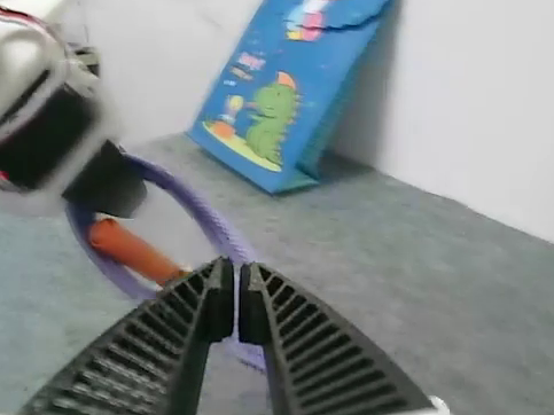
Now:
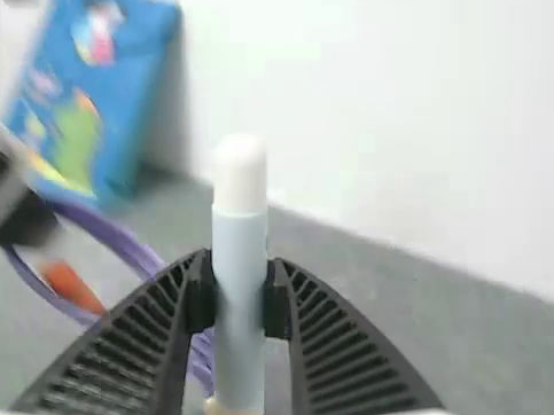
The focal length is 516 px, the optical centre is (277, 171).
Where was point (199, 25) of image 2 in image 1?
[417, 2]
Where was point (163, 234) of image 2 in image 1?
[347, 225]
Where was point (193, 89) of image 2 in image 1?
[399, 75]
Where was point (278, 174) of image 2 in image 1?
[489, 179]
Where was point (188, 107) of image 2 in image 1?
[391, 95]
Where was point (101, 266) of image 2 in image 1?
[280, 245]
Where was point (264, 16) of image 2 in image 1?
out of view
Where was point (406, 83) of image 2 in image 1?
out of view
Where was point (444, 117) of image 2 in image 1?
out of view
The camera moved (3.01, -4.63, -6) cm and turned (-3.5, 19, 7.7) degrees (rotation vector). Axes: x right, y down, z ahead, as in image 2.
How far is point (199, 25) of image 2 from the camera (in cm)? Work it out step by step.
In image 1: (417, 2)
Lens distortion: small
Corrected for the turn = (417, 2) rotated by (3.5, -19, -7.7) degrees = (218, -35)
Disparity in y = -35 - 25 = -60 px
Pixels from centre = -35 - 171 = -206 px
Depth = (focal length × move down - pixels from centre × move ahead) / disparity = (516 × (-4.63) - (-206) × (-6)) / (-60) = (-2389.08 - 1236) / (-60) = -3625.08 / (-60) = 60.4 cm
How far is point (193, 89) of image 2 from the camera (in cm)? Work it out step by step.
In image 1: (399, 75)
Lens distortion: small
Corrected for the turn = (399, 75) rotated by (3.5, -19, -7.7) degrees = (210, 40)
Disparity in y = 40 - 89 = -49 px
Pixels from centre = 40 - 171 = -131 px
Depth = (focal length × move down - pixels from centre × move ahead) / disparity = (516 × (-4.63) - (-131) × (-6)) / (-49) = (-2389.08 - 786) / (-49) = -3175.08 / (-49) = 64.8 cm
